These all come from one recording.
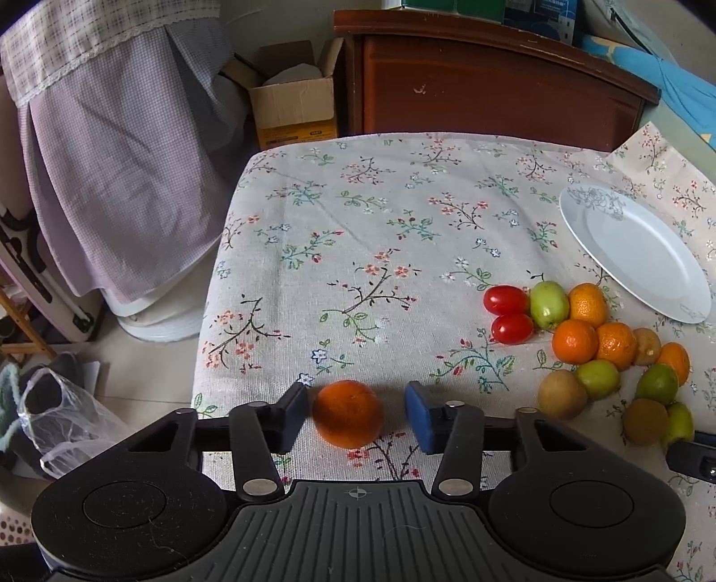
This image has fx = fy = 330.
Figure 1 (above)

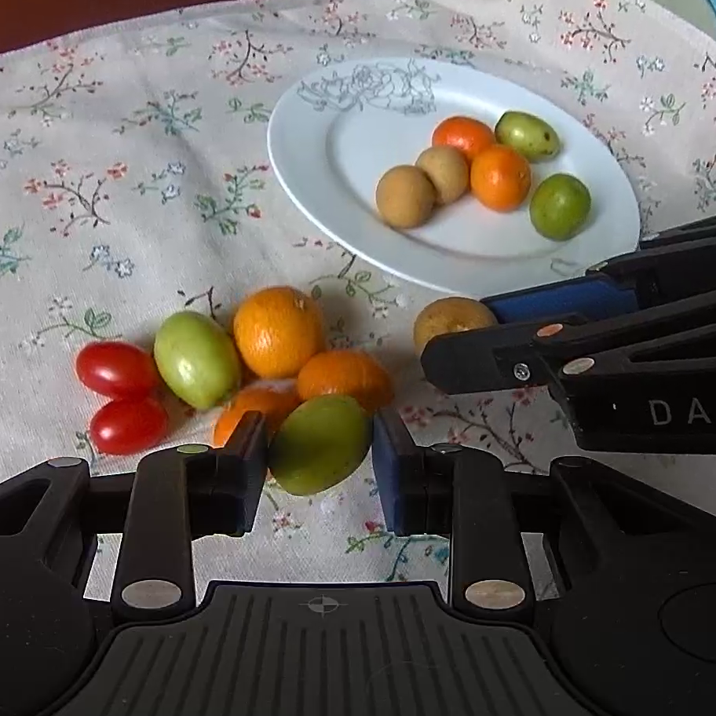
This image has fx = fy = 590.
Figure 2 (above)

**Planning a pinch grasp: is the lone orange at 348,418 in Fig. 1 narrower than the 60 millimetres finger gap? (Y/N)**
Y

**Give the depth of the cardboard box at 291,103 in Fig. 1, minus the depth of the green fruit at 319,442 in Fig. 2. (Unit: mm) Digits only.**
274

